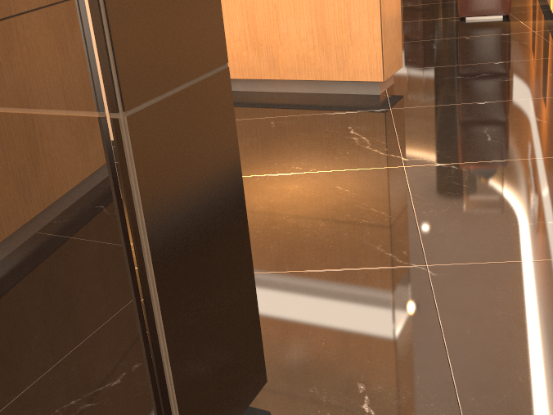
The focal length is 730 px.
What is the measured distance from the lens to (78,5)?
122 centimetres

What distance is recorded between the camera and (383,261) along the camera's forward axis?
8.76 feet

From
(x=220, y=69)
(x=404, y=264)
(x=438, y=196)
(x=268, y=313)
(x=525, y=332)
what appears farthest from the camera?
(x=438, y=196)

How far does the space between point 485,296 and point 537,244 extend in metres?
0.43

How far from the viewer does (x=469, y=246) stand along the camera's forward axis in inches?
107

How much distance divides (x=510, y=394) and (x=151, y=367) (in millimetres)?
979

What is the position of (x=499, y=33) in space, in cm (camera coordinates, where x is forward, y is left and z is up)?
(619, -191, 150)

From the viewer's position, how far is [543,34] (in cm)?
595

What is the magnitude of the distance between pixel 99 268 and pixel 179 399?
1.42 feet

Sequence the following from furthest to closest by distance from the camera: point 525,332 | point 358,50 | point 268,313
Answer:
point 358,50
point 268,313
point 525,332

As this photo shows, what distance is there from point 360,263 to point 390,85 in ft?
8.30

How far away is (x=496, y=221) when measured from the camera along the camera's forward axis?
288 centimetres

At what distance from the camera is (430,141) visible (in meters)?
3.82

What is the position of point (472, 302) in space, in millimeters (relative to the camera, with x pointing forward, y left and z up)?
(2363, -632, -305)

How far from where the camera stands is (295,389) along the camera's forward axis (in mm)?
2045

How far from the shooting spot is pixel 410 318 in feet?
7.60

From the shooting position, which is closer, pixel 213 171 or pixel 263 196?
pixel 213 171

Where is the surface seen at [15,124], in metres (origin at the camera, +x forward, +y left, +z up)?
(1.07, 0.39, 0.12)

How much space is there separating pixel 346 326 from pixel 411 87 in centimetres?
287

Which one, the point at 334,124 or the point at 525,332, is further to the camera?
the point at 334,124

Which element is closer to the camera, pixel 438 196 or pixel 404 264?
pixel 404 264

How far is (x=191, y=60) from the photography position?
1.51 meters

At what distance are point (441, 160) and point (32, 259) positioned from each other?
8.91 ft
